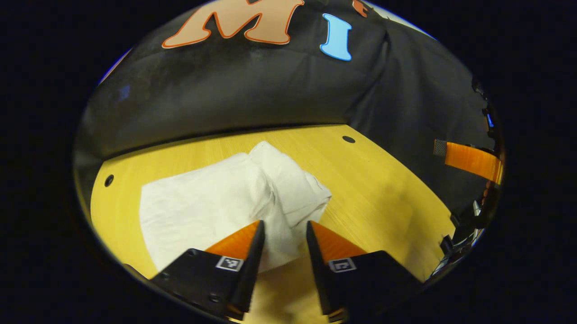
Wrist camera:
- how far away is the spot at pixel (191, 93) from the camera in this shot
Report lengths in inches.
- 8.7 inches.
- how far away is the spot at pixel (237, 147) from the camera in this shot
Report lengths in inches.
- 13.4 inches.
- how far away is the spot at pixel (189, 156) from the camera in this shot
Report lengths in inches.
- 11.2 inches.
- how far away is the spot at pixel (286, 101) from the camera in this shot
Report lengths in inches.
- 13.5 inches.
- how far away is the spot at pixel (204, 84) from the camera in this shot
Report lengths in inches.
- 8.7 inches.
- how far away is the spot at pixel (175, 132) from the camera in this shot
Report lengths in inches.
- 10.7 inches.
